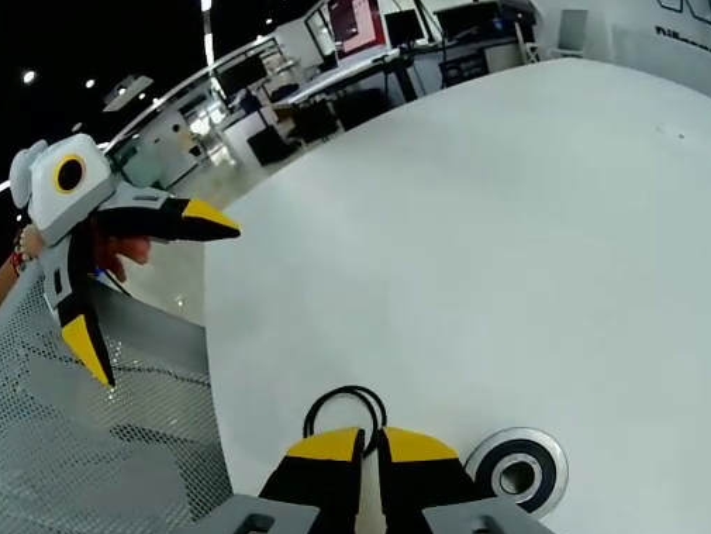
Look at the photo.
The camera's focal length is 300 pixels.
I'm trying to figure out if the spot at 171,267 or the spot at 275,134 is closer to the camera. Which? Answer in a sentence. That's the spot at 171,267.
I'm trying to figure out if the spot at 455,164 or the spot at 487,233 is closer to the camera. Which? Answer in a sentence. That's the spot at 487,233.
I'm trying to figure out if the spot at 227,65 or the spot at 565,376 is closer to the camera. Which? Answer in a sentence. That's the spot at 565,376.
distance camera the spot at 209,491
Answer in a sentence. Its depth is about 13.5 centimetres.
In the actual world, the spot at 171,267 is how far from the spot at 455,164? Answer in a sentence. My estimate is 286.7 centimetres.
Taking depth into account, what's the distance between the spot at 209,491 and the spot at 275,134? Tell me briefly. Around 360.5 centimetres.
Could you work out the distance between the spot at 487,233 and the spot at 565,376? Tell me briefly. 11.7 centimetres or so.
